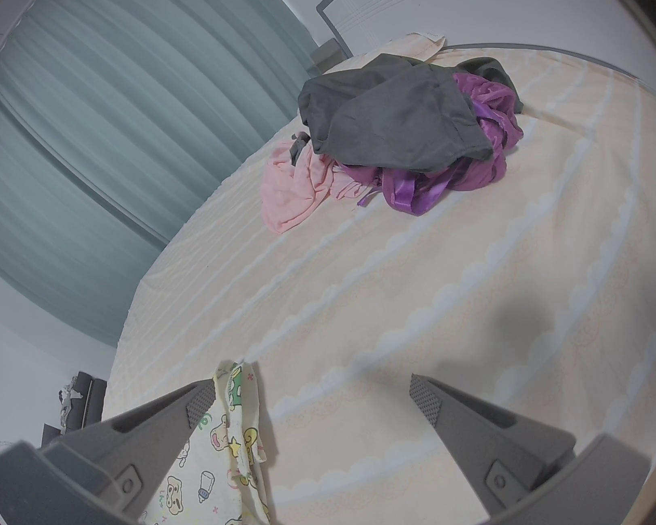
The camera depth at the point at x=379, y=347 is 161 millimetres.
The point at x=314, y=121 has a depth from the camera of 267 millimetres.
The range from the camera to the point at x=178, y=397 is 57 millimetres.
